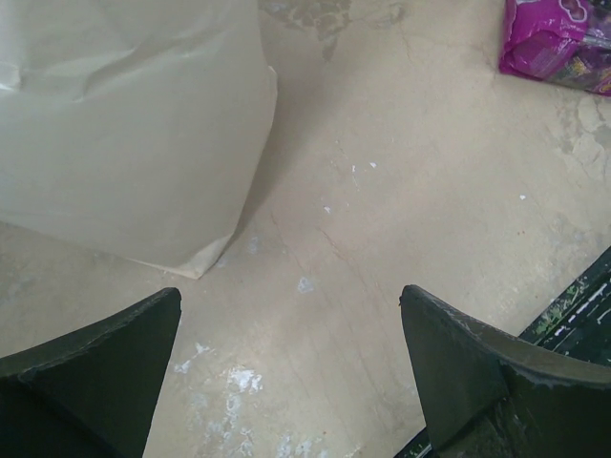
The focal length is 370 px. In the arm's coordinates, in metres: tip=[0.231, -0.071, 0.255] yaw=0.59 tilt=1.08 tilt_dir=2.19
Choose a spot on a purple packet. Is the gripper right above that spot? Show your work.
Purple packet: at (557, 40)
Going straight down, the gripper lands at: (312, 312)
Error right in the image: about 0.249 m
Error up in the image: about 0.266 m
Image right, in the arm's axes = (cos(yaw), sin(yaw)) = (cos(0.59), sin(0.59)) = (0.831, 0.556)
Image up, in the arm's axes = (-sin(yaw), cos(yaw)) = (-0.556, 0.831)
Move = error right * image right + error up * image up = 0.249 * (0.831, 0.556) + 0.266 * (-0.556, 0.831) = (0.059, 0.359) m
Goal = tip + move = (0.231, -0.071) + (0.059, 0.359) = (0.290, 0.288) m
Length of the move = sqrt(0.059^2 + 0.359^2) = 0.364 m
Lined up (within 0.02 m)? 0.364 >= 0.02, so no
